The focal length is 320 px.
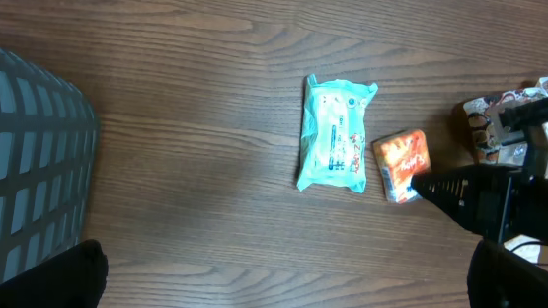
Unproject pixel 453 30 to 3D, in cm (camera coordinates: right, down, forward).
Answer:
(21.9, -15.1, 38.7)

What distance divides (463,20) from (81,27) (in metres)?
0.442

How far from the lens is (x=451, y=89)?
1.290 feet

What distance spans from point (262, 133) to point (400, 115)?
0.169m

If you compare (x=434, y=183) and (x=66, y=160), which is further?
(x=434, y=183)

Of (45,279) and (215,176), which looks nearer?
(45,279)

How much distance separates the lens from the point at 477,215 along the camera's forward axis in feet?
0.993

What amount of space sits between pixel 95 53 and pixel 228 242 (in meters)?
0.256

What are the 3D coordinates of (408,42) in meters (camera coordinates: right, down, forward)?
(0.160, -0.133, 0.382)

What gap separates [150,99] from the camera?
1.151 ft

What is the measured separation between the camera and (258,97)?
365 millimetres

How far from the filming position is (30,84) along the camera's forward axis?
0.615 feet

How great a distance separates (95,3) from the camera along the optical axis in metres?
0.335

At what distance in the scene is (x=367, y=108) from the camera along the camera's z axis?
1.254 feet

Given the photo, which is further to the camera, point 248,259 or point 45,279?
point 248,259

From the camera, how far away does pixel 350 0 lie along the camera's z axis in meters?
0.369

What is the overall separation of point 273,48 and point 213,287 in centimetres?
28.6

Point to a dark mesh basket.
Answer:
(11, 156)
